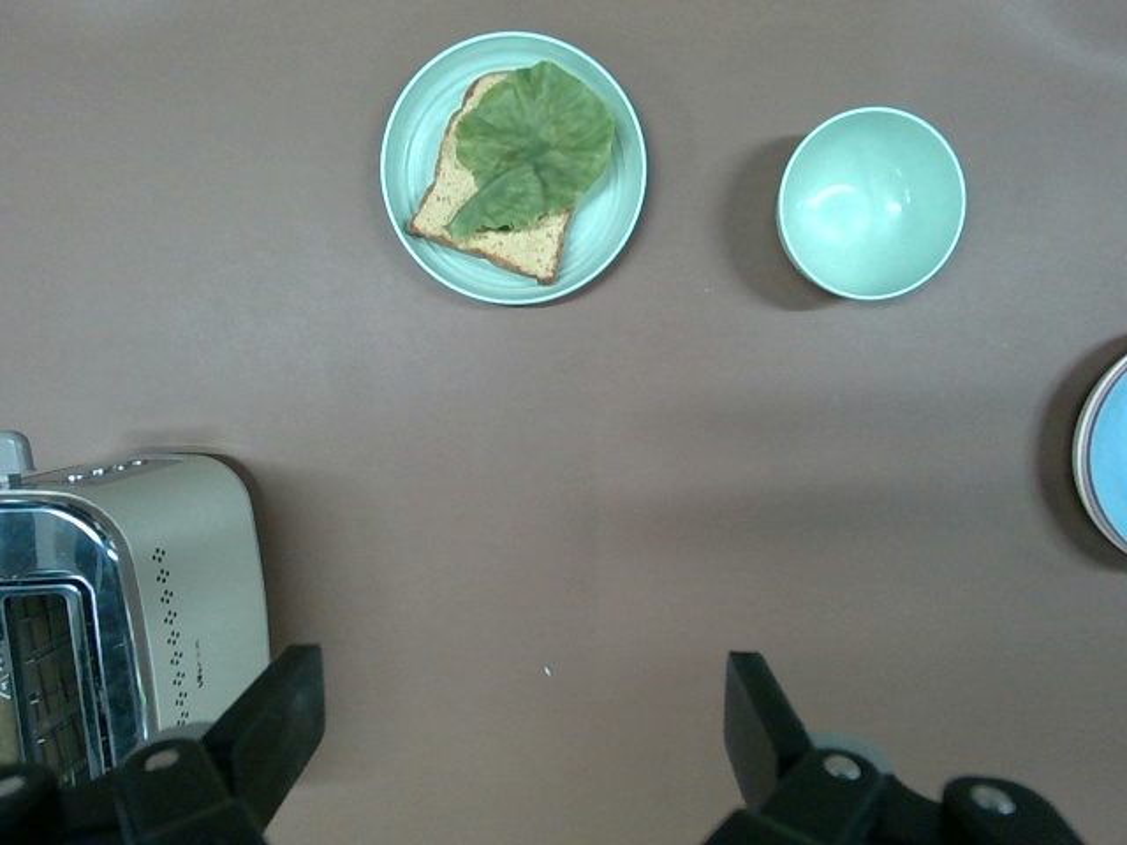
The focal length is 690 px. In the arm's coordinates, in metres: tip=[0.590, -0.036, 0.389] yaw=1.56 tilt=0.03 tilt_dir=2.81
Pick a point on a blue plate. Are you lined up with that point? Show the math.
Blue plate: pixel (608, 212)
Spot straight below the gripper: (553, 477)
Gap right in the picture ~ 0.046 m
Gap up in the picture ~ 0.206 m
Picture right, in the arm's axes = (cos(yaw), sin(yaw)) = (cos(1.56), sin(1.56)) = (0.011, 1.000)
Picture up, in the arm's axes = (-sin(yaw), cos(yaw)) = (-1.000, 0.011)
Move = gap right * picture right + gap up * picture up = 0.046 * (0.011, 1.000) + 0.206 * (-1.000, 0.011) = (-0.205, 0.048) m
Target = tip + move = (0.590, -0.036) + (-0.205, 0.048) = (0.385, 0.012) m
Length of the move = sqrt((-0.205)**2 + 0.048**2) = 0.211 m
Lined up (within 0.02 m)? 0.211 >= 0.02, so no
